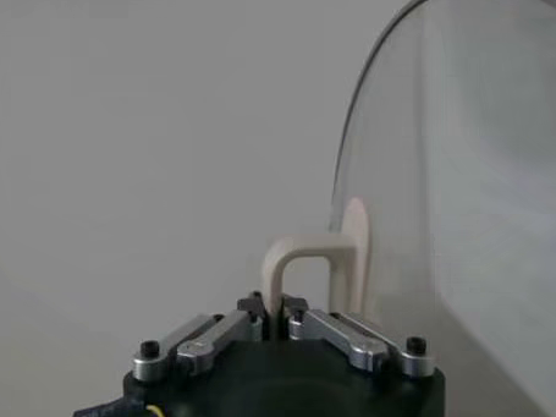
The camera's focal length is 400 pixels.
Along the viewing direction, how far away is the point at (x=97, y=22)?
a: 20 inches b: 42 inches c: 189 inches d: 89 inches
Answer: a: 20 inches
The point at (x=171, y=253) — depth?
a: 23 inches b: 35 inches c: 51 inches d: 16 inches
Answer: a: 23 inches
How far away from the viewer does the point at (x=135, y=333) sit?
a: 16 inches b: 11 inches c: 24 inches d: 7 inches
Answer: c: 24 inches
